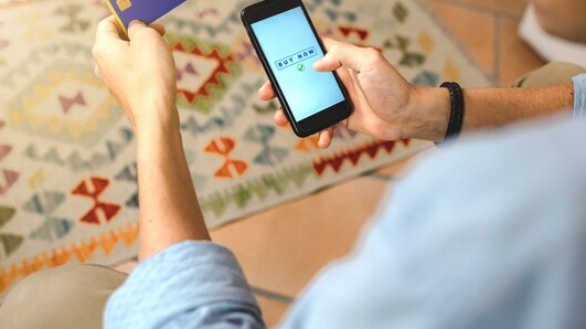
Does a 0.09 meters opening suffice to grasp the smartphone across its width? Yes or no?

Yes

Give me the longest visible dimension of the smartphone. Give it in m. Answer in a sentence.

Physically, the smartphone is about 0.145 meters in length.

